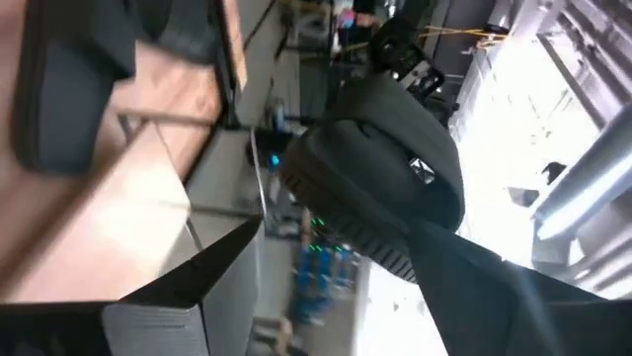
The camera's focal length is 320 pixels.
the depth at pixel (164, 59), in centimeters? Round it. About 50 cm from the camera.
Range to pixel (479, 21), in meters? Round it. Roughly 4.21 m from the viewpoint.
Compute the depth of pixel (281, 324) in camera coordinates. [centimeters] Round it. About 282 cm from the camera.
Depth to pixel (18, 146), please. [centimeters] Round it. It's about 29 cm away.
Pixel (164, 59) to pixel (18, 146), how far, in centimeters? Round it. 27 cm
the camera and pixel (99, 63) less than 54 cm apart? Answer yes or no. yes
